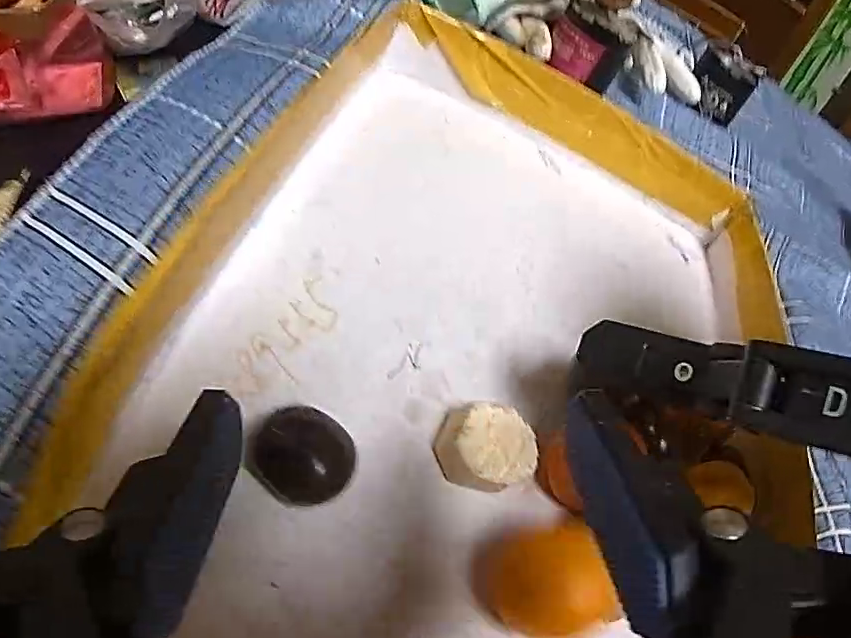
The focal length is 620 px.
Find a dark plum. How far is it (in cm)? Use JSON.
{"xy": [305, 454], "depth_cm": 14.7}
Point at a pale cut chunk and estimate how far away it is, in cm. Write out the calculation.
Location: (485, 447)
Opposite edges: (432, 447), (537, 447)
Size in pixels = 537 - 432 = 105 px
Actual size ≈ 3.2 cm
Distance = focal length × actual size / size in pixels = 620 × 3.2 / 105 = 18.9 cm
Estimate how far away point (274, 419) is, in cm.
15.2
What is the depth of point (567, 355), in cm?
23.5
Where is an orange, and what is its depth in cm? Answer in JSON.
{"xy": [543, 582], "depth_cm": 13.9}
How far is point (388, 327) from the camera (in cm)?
21.1
